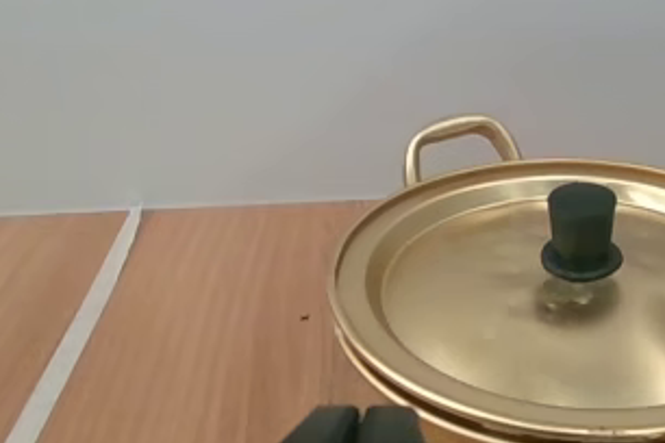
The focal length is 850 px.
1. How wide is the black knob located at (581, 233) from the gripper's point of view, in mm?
The physical width of the black knob located at (581, 233) comes out to 20 mm.
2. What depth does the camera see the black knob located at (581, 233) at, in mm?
The distance between the lens and the black knob located at (581, 233) is 275 mm.
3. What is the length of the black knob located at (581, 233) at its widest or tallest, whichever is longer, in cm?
Measured along its longest side, the black knob located at (581, 233) is about 3.2 cm.
